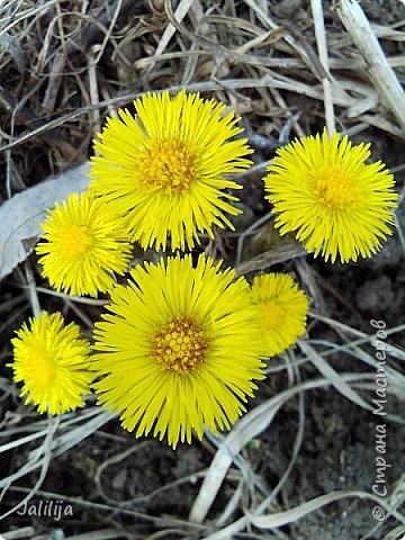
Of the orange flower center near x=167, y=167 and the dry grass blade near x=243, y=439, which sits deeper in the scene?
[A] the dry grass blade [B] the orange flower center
[A] the dry grass blade
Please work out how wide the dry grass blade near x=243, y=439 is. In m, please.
0.004m
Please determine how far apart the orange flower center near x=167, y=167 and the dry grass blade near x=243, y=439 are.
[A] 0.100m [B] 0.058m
[B] 0.058m
